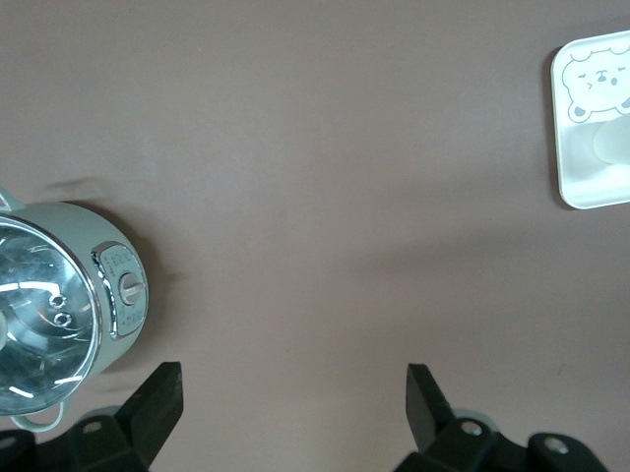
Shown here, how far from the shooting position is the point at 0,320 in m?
0.403

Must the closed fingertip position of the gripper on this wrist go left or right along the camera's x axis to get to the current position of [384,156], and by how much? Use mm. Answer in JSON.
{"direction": "right", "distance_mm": 102}

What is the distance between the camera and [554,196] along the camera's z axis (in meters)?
0.531

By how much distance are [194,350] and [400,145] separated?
42.6 centimetres

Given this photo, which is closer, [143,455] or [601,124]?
[143,455]

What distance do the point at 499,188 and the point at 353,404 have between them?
0.385m

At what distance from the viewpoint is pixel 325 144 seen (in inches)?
20.71

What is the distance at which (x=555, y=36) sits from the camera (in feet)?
1.640

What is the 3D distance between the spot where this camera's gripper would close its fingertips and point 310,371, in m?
0.435

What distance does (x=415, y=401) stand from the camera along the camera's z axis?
0.137 metres

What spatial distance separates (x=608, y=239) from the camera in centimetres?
53.8

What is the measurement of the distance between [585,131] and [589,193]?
0.085 metres

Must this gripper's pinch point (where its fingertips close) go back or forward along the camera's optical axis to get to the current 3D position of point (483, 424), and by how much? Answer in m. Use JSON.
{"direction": "back", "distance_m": 0.054}

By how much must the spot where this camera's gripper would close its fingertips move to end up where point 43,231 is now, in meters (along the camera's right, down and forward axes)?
(-0.289, -0.072, 0.248)

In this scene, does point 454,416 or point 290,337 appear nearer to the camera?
point 454,416

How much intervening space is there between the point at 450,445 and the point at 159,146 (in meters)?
0.535

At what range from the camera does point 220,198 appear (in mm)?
540

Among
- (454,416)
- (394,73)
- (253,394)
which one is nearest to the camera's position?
(454,416)

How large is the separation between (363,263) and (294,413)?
0.851 feet

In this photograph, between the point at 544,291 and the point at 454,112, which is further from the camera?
the point at 544,291

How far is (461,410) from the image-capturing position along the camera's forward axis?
582 millimetres

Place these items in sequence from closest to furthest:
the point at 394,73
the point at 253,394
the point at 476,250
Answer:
the point at 394,73
the point at 476,250
the point at 253,394

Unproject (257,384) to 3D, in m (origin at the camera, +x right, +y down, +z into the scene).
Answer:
(-0.093, 0.222, 0.582)

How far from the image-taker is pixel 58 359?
0.483m

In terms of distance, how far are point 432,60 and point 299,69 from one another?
0.178m

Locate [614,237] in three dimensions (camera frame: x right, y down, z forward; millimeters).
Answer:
(422, -4, 538)

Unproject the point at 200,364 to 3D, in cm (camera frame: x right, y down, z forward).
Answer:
(-18.0, 18.9, 57.9)
